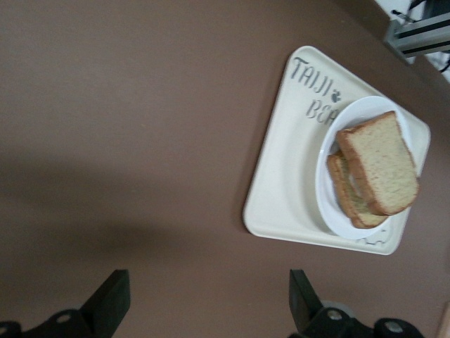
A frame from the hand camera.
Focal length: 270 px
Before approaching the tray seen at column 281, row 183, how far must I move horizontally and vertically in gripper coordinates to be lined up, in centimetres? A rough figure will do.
9 cm to the right and 3 cm up
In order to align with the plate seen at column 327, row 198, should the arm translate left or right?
Right
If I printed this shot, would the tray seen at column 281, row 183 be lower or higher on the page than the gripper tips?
Higher
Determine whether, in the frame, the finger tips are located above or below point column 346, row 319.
Above
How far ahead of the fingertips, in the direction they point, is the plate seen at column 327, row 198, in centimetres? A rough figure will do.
27 cm
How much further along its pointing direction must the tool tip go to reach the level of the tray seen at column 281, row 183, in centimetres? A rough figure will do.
22 cm
